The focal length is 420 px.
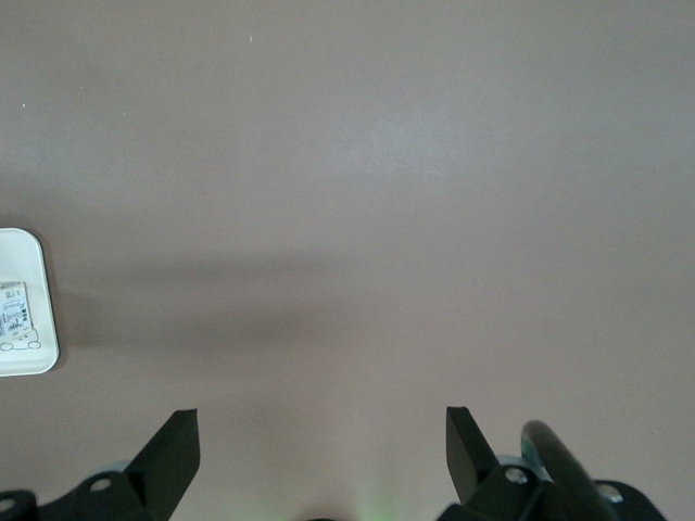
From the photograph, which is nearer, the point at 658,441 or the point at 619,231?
the point at 619,231

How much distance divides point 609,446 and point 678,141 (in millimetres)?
498

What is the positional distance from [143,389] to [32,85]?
18.25 inches

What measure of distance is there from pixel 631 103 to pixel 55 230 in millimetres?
855

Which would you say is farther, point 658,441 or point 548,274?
point 658,441

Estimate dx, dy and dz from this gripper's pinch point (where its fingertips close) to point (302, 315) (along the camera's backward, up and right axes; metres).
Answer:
(-0.478, -0.021, -0.062)

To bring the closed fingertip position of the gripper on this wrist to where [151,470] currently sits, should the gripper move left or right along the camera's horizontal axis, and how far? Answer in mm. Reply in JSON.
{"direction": "left", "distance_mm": 44}

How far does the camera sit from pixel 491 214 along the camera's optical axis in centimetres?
62.4

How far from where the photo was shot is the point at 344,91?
58.7 cm

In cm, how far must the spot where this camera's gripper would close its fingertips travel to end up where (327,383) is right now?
51.6

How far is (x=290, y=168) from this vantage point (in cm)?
60.3

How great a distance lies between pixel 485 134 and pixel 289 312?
1.280 ft

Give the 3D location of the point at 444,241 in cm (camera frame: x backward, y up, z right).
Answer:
(-62.9, 3.1, 14.1)

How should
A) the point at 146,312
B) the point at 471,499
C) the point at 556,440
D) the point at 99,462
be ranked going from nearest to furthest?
the point at 471,499
the point at 556,440
the point at 146,312
the point at 99,462

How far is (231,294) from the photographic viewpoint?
0.632 m

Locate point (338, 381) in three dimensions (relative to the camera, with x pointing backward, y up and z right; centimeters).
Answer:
(-66.2, -18.8, -1.9)

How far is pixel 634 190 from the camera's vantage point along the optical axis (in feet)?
2.049

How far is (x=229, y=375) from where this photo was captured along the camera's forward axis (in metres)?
0.654

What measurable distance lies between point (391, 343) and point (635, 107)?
498mm

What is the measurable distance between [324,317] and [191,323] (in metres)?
0.202

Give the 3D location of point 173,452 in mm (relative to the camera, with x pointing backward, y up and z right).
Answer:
(-127, -58, -54)

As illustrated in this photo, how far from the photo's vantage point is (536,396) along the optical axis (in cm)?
67.8

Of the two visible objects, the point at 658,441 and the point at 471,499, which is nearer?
the point at 471,499

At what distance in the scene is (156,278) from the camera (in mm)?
624

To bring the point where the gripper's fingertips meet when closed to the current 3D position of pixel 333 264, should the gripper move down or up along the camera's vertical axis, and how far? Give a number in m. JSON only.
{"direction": "up", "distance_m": 0.057}

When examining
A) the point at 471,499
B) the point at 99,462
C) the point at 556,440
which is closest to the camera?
the point at 471,499

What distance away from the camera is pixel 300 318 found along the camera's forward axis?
0.642 meters
